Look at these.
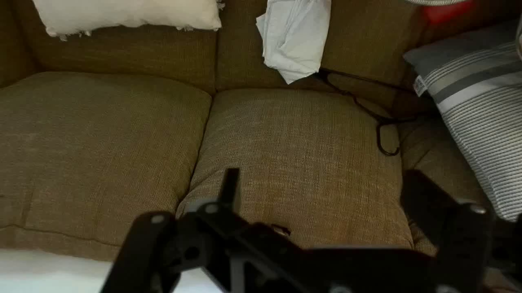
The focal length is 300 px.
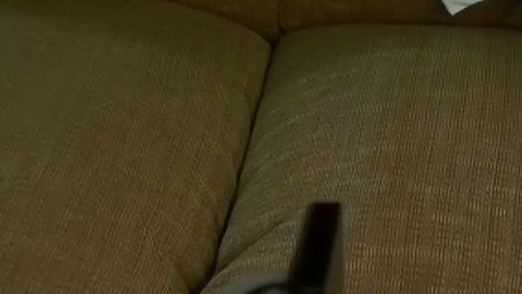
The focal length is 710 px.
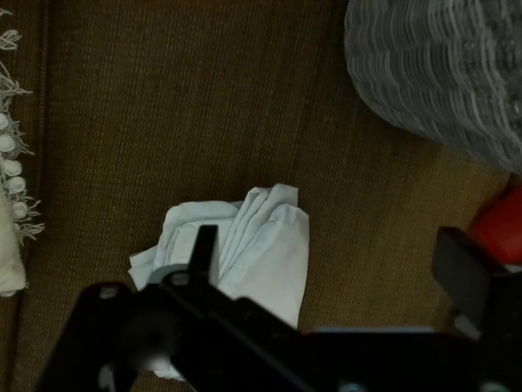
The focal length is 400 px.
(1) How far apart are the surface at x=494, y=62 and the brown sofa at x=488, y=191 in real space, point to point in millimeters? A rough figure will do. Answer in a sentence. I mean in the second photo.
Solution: It comes to 190 mm.
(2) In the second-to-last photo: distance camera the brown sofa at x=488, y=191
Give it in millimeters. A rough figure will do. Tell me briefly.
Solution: Looks like 628 mm.
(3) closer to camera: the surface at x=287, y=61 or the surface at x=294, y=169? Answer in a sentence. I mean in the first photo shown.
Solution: That would be the surface at x=294, y=169.
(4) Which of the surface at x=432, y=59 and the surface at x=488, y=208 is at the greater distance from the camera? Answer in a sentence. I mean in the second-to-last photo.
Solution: The more distant is the surface at x=432, y=59.
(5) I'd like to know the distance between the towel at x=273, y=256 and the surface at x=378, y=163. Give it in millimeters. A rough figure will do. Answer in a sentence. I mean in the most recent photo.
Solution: That's roughly 161 mm.
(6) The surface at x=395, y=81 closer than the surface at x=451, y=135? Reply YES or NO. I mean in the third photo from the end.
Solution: NO.
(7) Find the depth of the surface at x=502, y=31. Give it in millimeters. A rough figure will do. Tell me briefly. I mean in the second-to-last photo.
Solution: Close to 807 mm.
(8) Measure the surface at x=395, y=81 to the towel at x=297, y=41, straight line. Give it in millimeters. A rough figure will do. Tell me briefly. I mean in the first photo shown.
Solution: 301 mm or so.
